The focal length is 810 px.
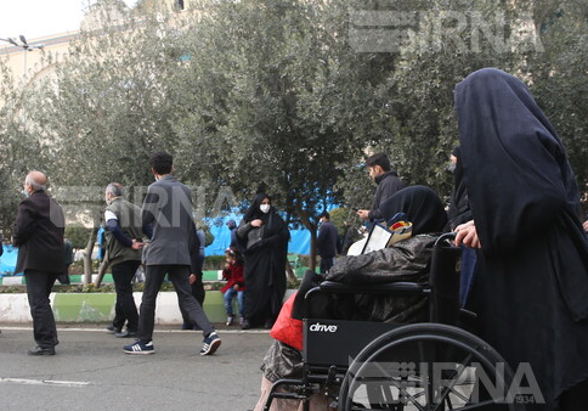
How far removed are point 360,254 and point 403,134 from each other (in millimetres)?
8266

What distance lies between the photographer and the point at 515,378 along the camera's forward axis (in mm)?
3226

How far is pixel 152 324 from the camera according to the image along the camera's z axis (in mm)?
8241

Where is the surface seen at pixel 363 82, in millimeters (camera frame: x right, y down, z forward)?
(1042, -1860, 12189)

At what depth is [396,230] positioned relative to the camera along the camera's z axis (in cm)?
375

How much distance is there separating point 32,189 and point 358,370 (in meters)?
6.65

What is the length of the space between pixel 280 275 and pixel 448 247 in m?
7.81

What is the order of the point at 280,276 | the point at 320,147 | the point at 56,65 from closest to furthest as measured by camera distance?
1. the point at 280,276
2. the point at 320,147
3. the point at 56,65

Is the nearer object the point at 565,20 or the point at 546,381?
the point at 546,381

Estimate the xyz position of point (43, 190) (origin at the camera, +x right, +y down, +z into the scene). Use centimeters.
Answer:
(-287, -17, 906)

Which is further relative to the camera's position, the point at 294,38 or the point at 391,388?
the point at 294,38

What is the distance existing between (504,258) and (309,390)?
1003mm

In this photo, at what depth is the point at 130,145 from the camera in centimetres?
1460

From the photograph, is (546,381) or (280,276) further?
(280,276)

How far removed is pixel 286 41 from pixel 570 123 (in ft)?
14.4

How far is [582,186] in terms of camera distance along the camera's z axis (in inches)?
568

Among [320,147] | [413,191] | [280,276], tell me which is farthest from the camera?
[320,147]

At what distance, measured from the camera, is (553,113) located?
11803 mm

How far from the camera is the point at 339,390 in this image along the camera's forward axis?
3443mm

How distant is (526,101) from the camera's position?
342 centimetres

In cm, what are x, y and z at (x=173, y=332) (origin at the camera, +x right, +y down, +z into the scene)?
(-161, 168, 1068)

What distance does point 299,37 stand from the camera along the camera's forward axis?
12.5m

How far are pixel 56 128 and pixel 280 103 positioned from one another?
5.31 metres
